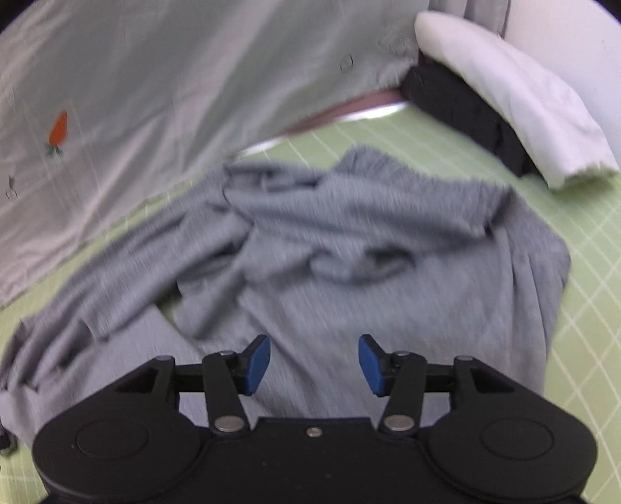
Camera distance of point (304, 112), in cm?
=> Approx. 39.3 cm
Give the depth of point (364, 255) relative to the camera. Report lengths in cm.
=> Approx. 22.2 cm
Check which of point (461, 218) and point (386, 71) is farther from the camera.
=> Point (386, 71)
